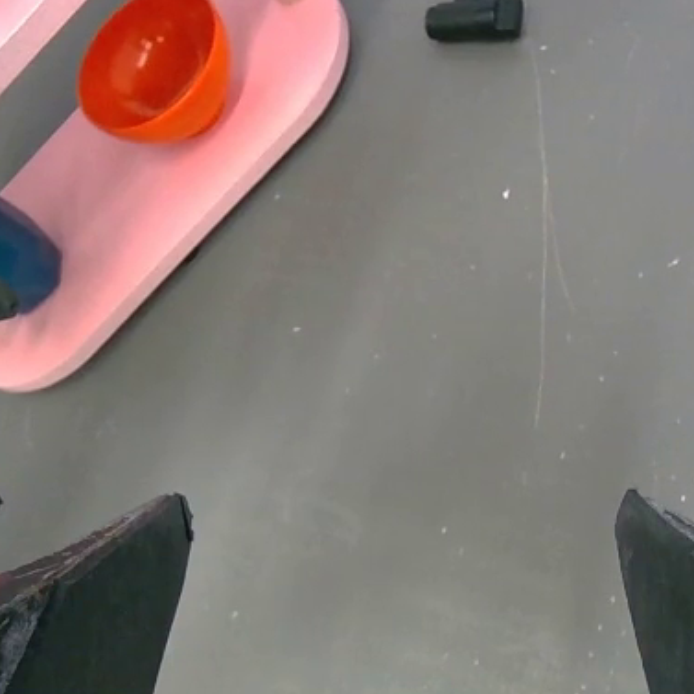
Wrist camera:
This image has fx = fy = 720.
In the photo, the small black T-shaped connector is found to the right of the gripper.
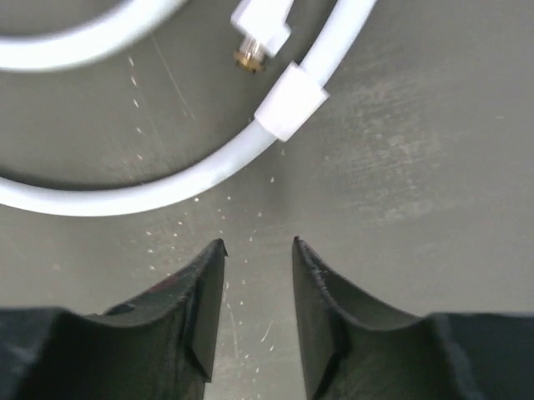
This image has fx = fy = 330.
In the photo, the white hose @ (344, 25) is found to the right of the gripper.
